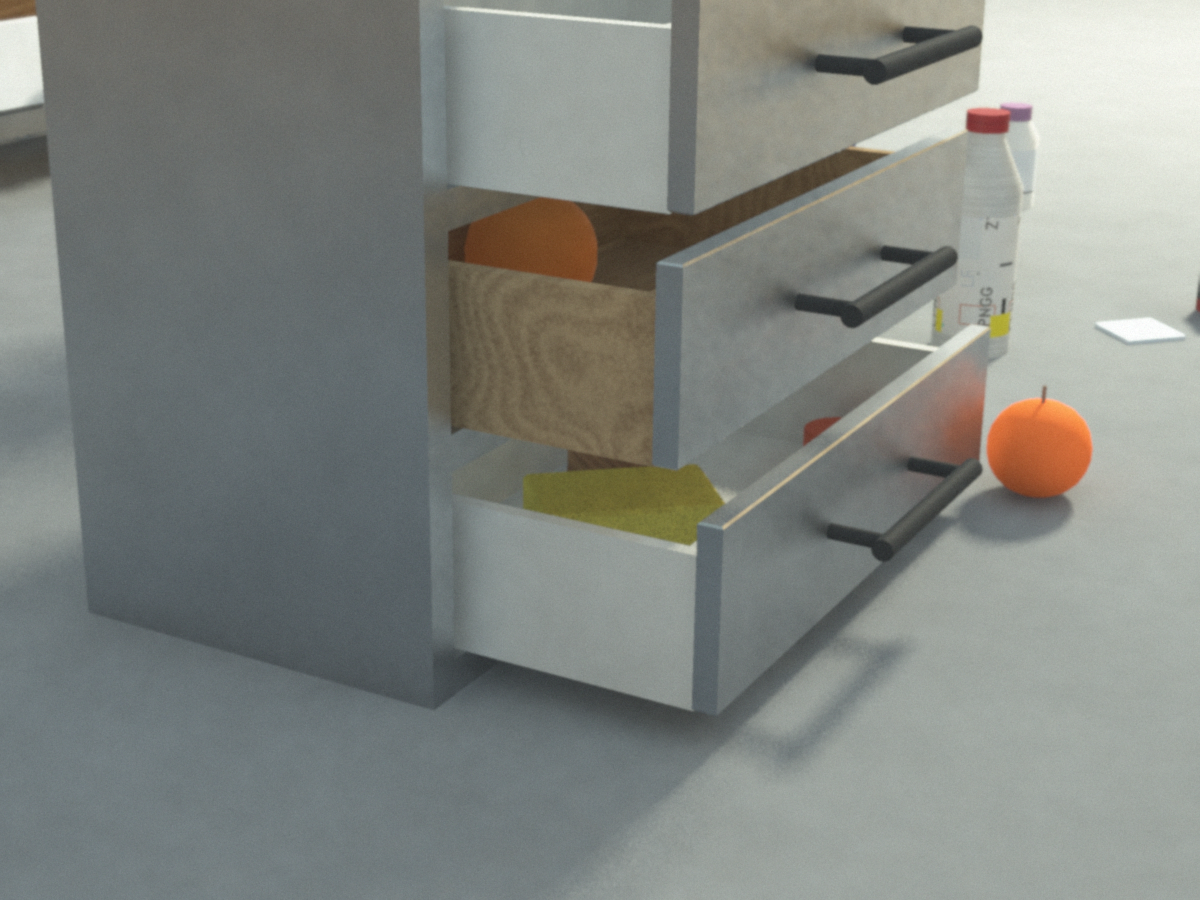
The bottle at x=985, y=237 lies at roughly 53.1 inches from the camera.
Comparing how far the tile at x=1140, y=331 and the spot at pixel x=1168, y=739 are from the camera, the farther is the tile at x=1140, y=331.
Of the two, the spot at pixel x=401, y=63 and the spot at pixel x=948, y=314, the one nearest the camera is the spot at pixel x=401, y=63.
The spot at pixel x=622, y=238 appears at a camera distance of 46.0 inches.
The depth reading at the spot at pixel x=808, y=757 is 32.9 inches.
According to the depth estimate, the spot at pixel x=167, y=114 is 33.3 inches from the camera.
